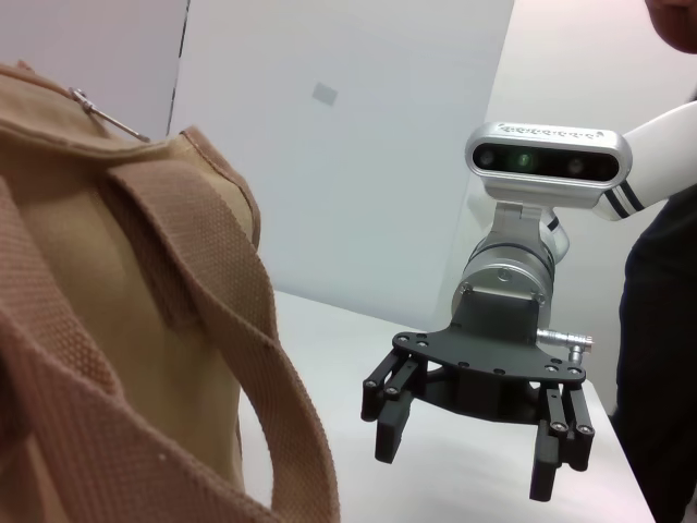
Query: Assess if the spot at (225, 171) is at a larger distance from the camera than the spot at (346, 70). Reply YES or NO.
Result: NO.
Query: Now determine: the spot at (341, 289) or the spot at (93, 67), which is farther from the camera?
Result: The spot at (341, 289).
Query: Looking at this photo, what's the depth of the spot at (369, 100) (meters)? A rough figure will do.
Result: 0.88m.
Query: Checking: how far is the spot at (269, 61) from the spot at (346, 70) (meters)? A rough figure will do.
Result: 0.11m.
